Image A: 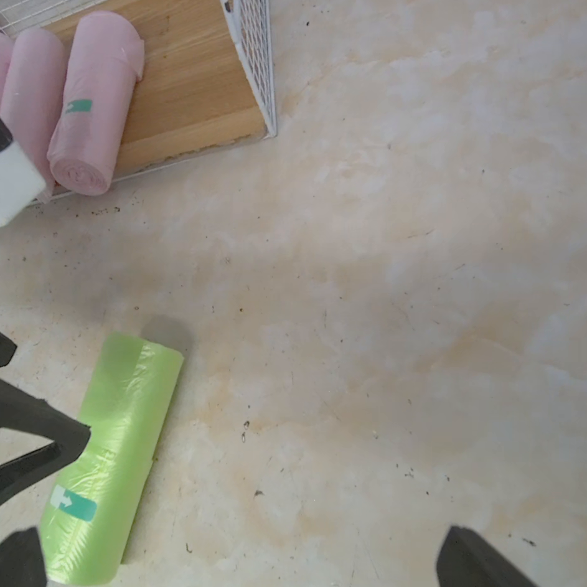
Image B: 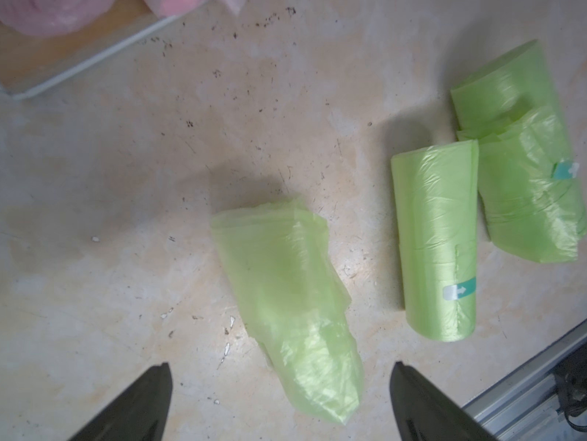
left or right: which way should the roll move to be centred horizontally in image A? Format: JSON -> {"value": "right"}
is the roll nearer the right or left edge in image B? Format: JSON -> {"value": "right"}
